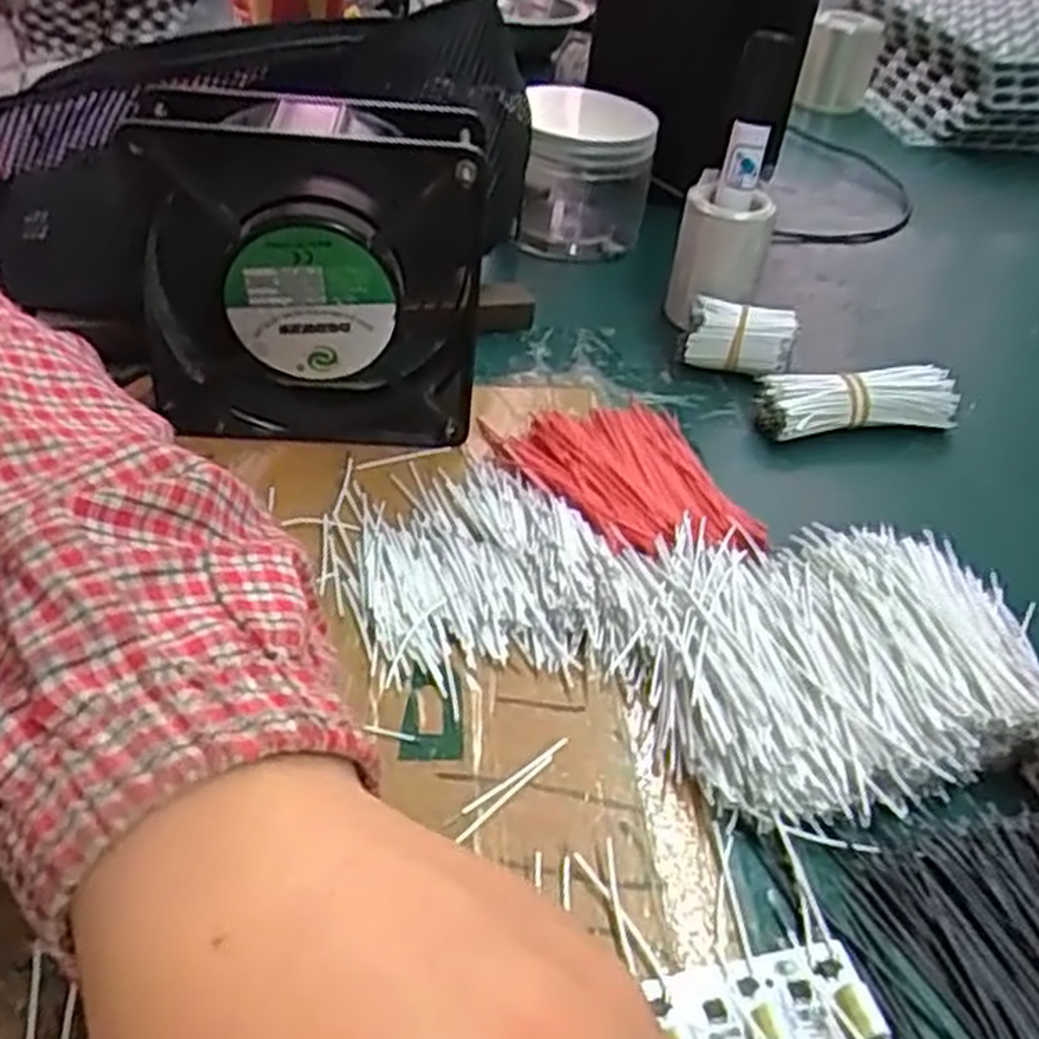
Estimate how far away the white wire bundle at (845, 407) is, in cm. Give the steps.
Opposite edges: (756, 409), (959, 396)
Real size ≈ 8.9 cm
Size in the image = √((959 − 756)² + (409 − 396)²) = 203 px
Focal length ≈ 990 px
Distance from the camera = focal length × real size ÷ size in the image = 990 × 8.9 ÷ 203 = 43.4 cm
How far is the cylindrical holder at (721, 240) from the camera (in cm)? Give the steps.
Opposite edges: (717, 171), (681, 330)
Real size ≈ 8.0 cm
Size in the image = √((717 − 681)² + (330 − 171)²) = 163 px
Distance from the camera = focal length × real size ÷ size in the image = 990 × 8.0 ÷ 163 = 48.6 cm
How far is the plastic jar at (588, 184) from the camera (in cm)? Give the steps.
Opposite edges: (588, 88), (588, 261)
Real size ≈ 9.7 cm
Size in the image = 261 − 88 = 173 px
Distance from the camera = focal length × real size ÷ size in the image = 990 × 9.7 ÷ 173 = 55.5 cm
